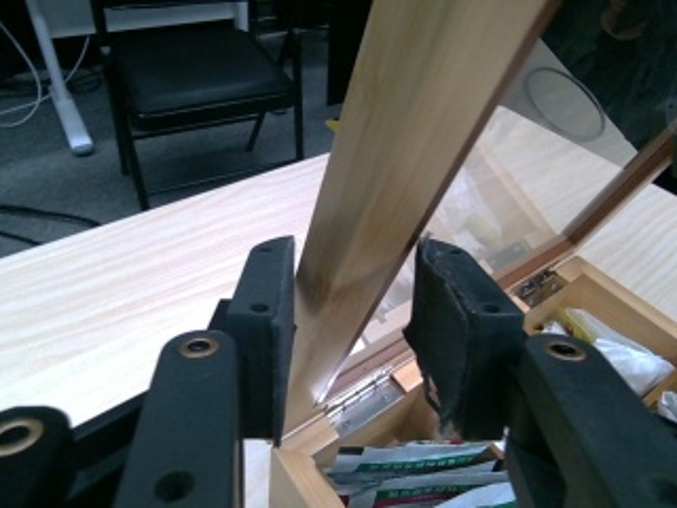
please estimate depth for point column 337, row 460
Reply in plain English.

Roughly 180 mm from the viewpoint.

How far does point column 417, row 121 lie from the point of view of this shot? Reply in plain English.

The depth is 71 mm.

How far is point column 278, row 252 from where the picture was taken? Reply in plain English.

Its depth is about 99 mm.

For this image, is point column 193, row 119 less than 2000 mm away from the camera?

yes

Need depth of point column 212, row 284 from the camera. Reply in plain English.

Looks like 345 mm.

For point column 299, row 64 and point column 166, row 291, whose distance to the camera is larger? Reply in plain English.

Point column 299, row 64, I'd say.

